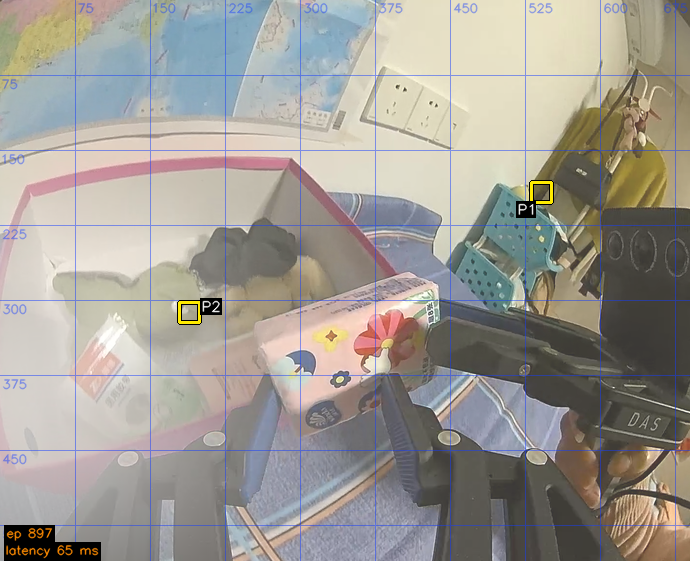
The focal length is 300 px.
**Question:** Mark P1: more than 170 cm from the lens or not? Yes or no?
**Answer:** No

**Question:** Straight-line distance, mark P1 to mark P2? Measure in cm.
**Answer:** 122.6 cm

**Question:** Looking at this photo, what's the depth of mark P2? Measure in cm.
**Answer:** 21.0 cm

